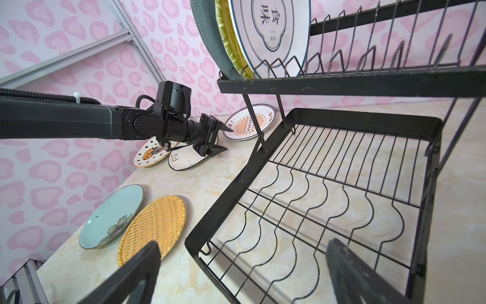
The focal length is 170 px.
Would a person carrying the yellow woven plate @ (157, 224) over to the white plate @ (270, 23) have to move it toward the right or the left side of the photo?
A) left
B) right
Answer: B
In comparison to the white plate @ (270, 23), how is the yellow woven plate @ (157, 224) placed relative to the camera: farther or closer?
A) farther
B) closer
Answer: A
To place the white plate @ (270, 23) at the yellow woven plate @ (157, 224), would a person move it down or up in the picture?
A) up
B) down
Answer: B
